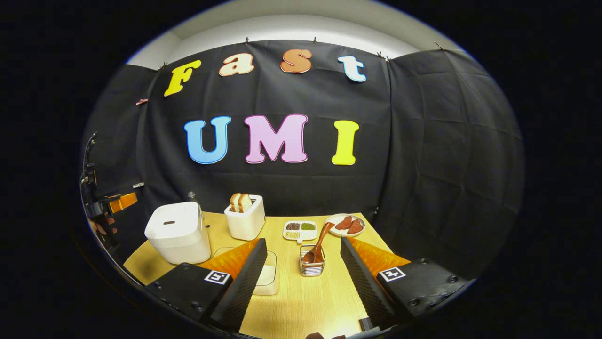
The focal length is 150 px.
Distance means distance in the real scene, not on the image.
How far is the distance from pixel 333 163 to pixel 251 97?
2.214 ft

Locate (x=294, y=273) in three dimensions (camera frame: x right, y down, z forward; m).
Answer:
(-0.022, 0.386, 0.406)

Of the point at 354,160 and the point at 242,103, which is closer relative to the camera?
the point at 242,103

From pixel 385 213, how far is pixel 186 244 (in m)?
1.139

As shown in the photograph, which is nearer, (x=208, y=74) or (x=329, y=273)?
(x=329, y=273)

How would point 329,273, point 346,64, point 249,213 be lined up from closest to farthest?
point 329,273 < point 249,213 < point 346,64

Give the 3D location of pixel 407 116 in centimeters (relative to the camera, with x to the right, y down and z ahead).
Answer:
(67.7, -40.4, 72.4)

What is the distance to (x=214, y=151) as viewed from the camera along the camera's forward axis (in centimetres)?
80.2

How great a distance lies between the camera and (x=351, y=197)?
0.953 m

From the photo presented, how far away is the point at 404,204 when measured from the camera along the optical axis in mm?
767

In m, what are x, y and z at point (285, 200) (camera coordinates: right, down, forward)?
(-0.094, 0.192, 0.910)

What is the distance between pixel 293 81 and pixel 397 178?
952 mm

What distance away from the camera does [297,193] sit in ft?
2.982

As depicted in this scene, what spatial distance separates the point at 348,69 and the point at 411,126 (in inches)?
23.94

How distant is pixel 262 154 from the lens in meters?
0.845

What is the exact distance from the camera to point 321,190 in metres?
0.920

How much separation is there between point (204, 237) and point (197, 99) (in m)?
0.914

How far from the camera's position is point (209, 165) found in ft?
2.681

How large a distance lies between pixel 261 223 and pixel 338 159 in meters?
0.598

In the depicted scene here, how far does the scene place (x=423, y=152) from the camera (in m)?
0.641

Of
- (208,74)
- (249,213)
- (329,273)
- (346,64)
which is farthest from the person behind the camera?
(346,64)

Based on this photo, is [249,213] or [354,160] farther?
[354,160]

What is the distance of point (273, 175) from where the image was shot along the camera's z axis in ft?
2.868
